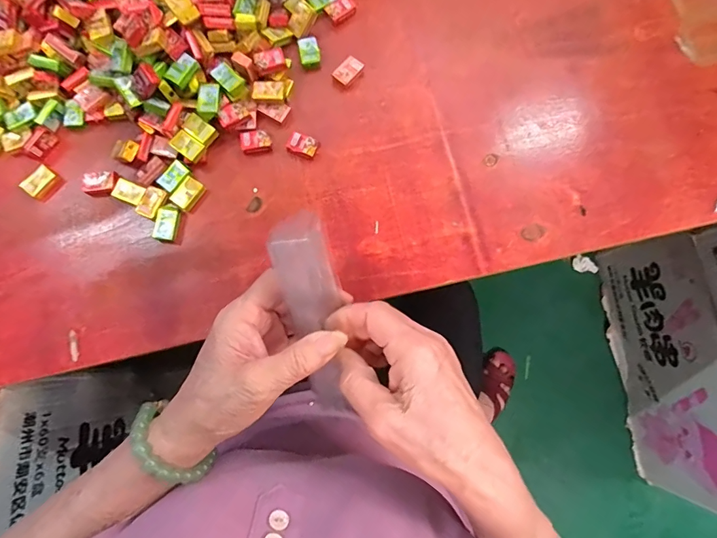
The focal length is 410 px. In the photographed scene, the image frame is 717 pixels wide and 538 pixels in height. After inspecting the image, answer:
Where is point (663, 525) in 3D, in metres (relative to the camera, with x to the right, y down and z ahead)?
(0.679, 0.571, 0.925)

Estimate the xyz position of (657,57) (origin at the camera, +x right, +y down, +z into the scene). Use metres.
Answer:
(0.265, -0.187, 0.368)

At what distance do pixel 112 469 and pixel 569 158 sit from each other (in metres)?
0.415

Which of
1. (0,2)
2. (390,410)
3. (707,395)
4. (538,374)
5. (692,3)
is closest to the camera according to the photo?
(390,410)

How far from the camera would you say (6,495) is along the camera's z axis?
0.382m

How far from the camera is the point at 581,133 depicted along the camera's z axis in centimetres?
35.7

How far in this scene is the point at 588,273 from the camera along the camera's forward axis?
101.3 cm

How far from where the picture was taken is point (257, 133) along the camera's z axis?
0.351 metres

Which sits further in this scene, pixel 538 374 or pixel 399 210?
pixel 538 374

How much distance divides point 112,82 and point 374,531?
0.390 meters

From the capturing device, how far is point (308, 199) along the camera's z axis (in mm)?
348

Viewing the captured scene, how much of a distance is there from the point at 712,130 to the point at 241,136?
1.328 feet

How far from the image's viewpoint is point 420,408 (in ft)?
0.756

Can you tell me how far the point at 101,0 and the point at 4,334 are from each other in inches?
11.08

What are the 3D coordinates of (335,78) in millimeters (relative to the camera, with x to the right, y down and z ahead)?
(-20, -168, 365)

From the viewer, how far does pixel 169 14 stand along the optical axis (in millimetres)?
334

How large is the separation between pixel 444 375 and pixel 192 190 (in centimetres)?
24.9

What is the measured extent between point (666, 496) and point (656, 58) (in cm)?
98.0

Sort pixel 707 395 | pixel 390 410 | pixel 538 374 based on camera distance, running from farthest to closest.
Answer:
pixel 538 374 > pixel 707 395 > pixel 390 410

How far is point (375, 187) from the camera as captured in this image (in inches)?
13.79

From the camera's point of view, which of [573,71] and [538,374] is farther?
[538,374]

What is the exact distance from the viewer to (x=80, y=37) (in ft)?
1.155

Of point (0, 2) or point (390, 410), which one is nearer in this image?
point (390, 410)
